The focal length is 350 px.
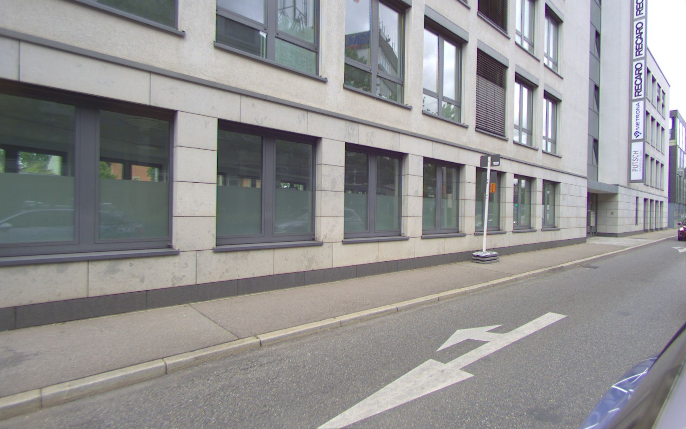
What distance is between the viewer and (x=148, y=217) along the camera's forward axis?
518 cm

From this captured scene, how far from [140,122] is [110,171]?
6.59ft

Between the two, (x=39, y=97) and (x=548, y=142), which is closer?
(x=39, y=97)

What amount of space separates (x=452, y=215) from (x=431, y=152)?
2.18 meters

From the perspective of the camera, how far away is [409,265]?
8703mm

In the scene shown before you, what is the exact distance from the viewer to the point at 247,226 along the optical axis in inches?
243

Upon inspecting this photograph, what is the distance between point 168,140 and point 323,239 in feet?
10.5

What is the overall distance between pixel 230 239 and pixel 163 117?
2.07 meters

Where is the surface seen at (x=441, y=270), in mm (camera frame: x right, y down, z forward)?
(2482, 1396, 8512)

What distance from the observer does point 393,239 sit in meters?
8.34

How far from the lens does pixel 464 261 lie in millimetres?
10050

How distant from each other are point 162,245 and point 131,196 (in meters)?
0.79

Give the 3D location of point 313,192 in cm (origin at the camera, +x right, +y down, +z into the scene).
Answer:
(-50, -34, 705)

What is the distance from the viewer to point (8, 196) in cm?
420

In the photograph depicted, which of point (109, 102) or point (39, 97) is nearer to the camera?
point (39, 97)

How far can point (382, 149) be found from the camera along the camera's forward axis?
829 cm

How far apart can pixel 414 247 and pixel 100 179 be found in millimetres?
6668

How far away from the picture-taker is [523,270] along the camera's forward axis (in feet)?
29.8

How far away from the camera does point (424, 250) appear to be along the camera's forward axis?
9143 mm

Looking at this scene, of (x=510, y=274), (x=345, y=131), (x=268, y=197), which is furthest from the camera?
(x=510, y=274)

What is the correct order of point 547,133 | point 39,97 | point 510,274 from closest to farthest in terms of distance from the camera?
point 39,97 < point 510,274 < point 547,133

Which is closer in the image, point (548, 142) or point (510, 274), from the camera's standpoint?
point (510, 274)

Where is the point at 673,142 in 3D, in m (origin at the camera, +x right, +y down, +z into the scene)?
(39.06, -7.57, 41.36)
